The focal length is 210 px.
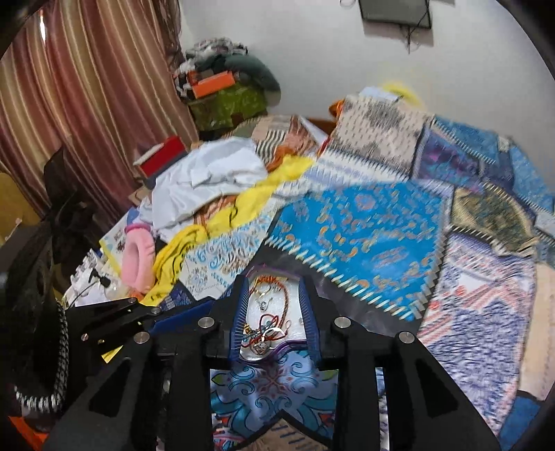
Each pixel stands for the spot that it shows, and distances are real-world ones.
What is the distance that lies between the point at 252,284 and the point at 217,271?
10.3 cm

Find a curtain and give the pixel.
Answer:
(69,104)

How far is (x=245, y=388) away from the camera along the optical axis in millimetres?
160

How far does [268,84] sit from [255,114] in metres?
0.265

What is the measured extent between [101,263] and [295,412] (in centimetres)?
84.5

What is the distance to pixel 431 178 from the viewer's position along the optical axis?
15.19 inches

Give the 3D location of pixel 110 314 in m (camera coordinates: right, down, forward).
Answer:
(-0.118, 0.062, 0.116)

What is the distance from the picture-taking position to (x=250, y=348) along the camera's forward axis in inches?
6.70

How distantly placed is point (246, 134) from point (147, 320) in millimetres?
1008

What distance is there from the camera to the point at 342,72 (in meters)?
1.041

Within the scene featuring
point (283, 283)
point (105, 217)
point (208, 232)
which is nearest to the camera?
point (283, 283)

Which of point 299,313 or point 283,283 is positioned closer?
point 299,313

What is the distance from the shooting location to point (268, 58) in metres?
1.219

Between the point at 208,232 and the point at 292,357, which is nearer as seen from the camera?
the point at 292,357

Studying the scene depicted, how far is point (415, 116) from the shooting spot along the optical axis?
416 millimetres

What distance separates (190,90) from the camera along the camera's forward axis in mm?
1218

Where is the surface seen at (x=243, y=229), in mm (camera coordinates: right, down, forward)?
(-38, 0, 301)

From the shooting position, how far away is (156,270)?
19.92 inches
